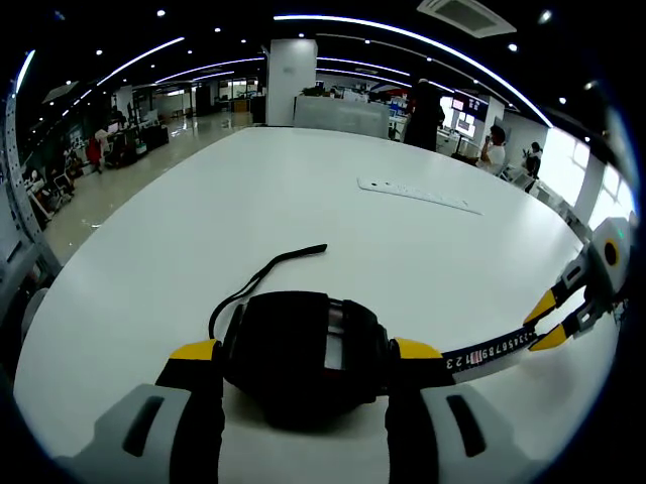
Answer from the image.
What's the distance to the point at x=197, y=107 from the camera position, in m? Approximately 4.344m.
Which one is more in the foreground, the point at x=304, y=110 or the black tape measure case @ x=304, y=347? The black tape measure case @ x=304, y=347 is the nearer one.
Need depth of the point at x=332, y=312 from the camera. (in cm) I'd say 9.7cm.
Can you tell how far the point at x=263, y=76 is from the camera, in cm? 393.9cm from the camera.
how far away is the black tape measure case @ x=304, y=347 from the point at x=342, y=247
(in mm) 180mm
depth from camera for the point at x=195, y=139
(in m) It's about 3.273m away.
